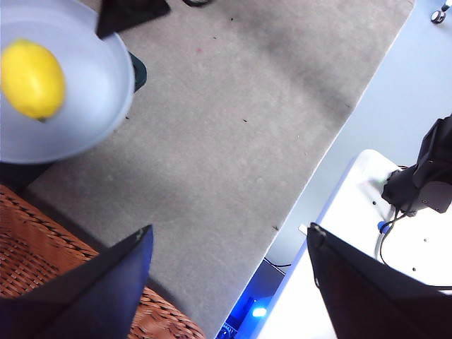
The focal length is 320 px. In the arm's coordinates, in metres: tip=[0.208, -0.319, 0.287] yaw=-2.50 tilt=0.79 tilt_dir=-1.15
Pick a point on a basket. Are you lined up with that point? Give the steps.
Basket: at (42, 241)
Going straight down, the gripper lands at: (183, 282)
Gap right in the image ≈ -0.145 m
Gap up in the image ≈ 0.035 m
Image right, in the arm's axes = (cos(yaw), sin(yaw)) = (cos(-2.50), sin(-2.50)) = (-0.801, -0.598)
Image up, in the arm's axes = (-sin(yaw), cos(yaw)) = (0.598, -0.801)
Move = gap right * image right + gap up * image up = -0.145 * (-0.801, -0.598) + 0.035 * (0.598, -0.801) = (0.137, 0.059) m
Target = tip + move = (0.208, -0.319) + (0.137, 0.059) = (0.345, -0.260) m
Distance to move = sqrt(0.137^2 + 0.059^2) = 0.149 m
Lined up (within 0.02 m)? 0.149 >= 0.02, so no
